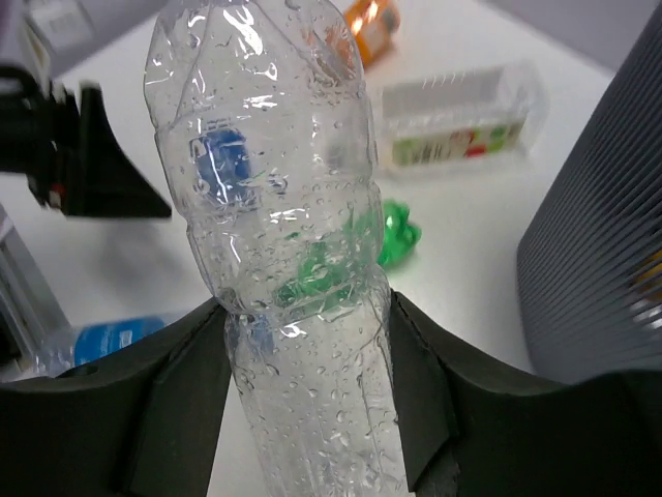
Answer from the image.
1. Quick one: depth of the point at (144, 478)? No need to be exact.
Around 7 cm.
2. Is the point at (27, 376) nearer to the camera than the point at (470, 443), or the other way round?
Should be the point at (470, 443).
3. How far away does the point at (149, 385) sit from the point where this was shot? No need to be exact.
That's 7 cm.
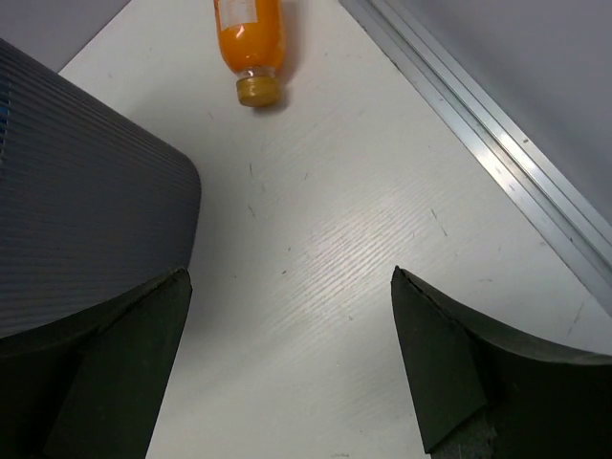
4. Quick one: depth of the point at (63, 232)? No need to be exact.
Around 24 cm.
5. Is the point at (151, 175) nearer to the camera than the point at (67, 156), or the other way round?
Should be the point at (67, 156).
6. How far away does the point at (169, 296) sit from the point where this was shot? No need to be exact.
That's 13 cm.
